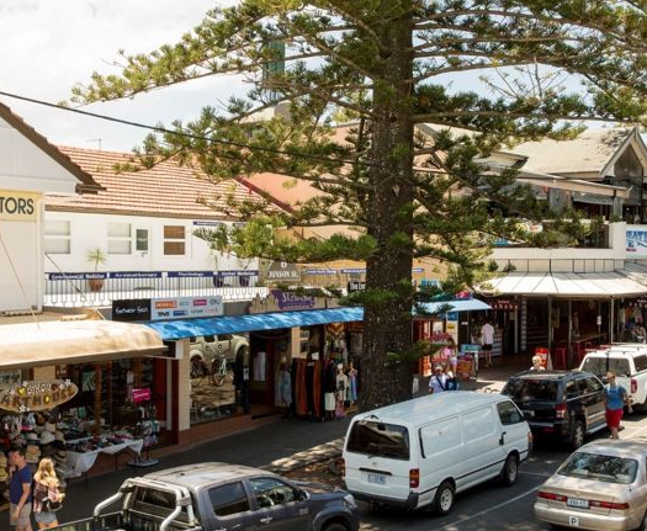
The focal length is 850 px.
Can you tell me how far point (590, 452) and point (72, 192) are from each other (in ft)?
35.6

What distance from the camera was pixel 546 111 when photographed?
17059 millimetres

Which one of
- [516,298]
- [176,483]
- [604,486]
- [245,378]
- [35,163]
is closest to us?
[176,483]

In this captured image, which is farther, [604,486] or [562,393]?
[562,393]

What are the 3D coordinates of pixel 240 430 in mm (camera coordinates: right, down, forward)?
(-2109, 4217, 21615)

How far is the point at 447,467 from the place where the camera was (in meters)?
14.8

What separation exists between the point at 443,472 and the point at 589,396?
6.97 m

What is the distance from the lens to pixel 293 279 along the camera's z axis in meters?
23.1

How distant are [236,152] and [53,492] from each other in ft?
25.8

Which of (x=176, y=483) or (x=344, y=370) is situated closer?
(x=176, y=483)

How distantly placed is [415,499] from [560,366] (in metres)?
17.4

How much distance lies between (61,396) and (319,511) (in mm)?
5252

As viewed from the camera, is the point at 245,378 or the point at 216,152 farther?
the point at 245,378

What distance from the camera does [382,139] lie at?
17.6 metres

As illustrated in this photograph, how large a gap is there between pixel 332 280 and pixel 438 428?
10478 millimetres

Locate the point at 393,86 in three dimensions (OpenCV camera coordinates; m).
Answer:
(1.35, -3.43, 16.26)

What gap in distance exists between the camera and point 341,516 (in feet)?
40.6

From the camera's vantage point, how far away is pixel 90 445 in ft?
55.4

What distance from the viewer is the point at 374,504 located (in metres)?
15.0

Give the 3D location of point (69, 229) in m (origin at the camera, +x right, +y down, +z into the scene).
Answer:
(-6.20, -0.87, 20.65)

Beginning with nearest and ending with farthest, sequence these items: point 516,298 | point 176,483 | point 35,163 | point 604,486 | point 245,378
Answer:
point 176,483 → point 604,486 → point 35,163 → point 245,378 → point 516,298

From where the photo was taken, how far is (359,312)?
77.8 ft

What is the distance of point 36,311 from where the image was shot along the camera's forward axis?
1662cm
